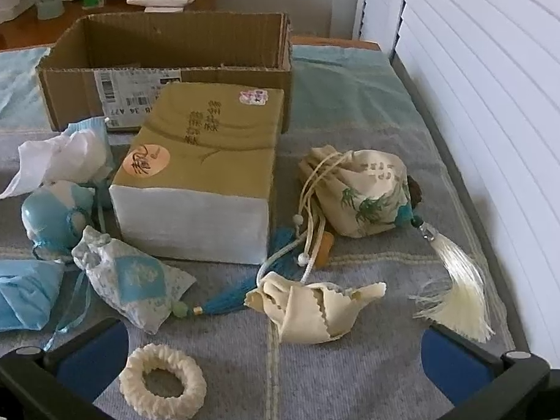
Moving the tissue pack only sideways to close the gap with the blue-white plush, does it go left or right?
left
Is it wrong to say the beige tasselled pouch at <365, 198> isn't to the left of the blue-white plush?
no
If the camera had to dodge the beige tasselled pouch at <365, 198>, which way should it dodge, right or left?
left
